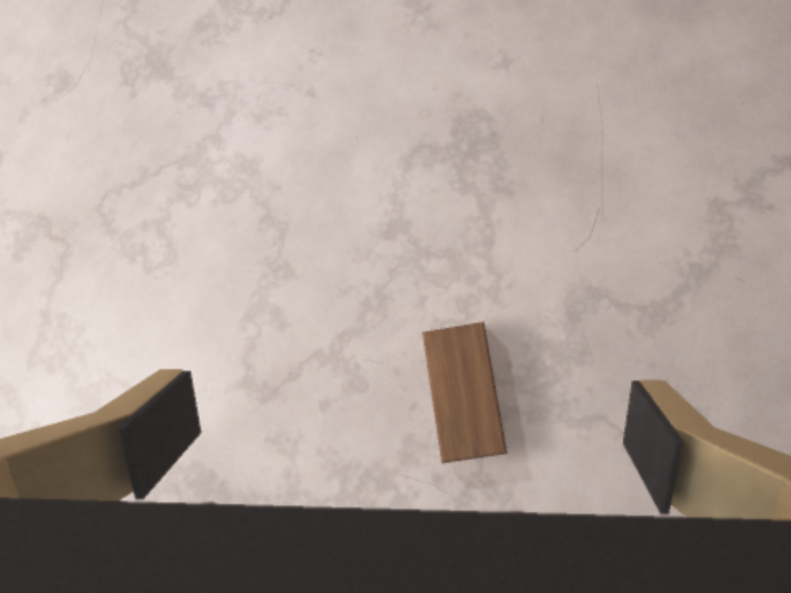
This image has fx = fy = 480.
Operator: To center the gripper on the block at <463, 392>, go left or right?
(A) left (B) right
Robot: (B)
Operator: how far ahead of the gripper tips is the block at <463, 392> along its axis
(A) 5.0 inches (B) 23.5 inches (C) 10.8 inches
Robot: (A)
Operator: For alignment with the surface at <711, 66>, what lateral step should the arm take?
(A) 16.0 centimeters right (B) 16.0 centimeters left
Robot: (A)
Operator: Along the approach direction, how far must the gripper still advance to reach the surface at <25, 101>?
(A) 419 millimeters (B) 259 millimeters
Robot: (B)
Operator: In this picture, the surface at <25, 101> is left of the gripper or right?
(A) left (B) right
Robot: (A)
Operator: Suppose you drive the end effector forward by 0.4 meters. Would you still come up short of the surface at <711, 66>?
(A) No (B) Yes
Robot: (A)
